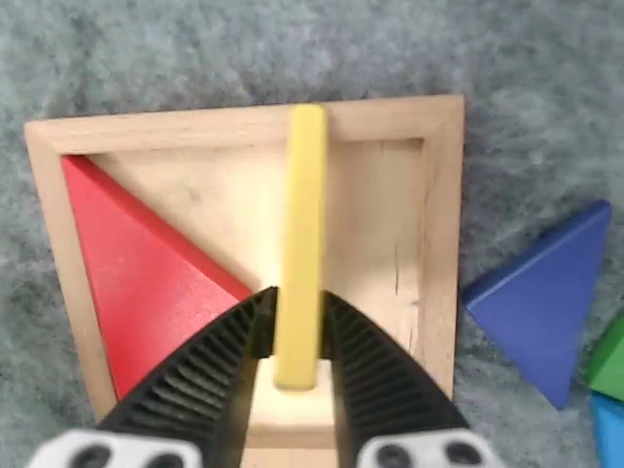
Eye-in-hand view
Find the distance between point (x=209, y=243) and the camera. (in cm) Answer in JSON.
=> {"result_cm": 14.2}
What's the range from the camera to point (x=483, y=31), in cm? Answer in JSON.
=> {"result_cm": 11.8}
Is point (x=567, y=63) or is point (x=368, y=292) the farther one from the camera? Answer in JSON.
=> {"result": "point (x=368, y=292)"}
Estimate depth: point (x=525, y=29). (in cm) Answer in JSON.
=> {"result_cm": 11.6}
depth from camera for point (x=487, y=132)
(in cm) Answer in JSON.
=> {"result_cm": 12.5}
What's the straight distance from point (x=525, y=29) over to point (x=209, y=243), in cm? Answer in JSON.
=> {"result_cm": 10.8}
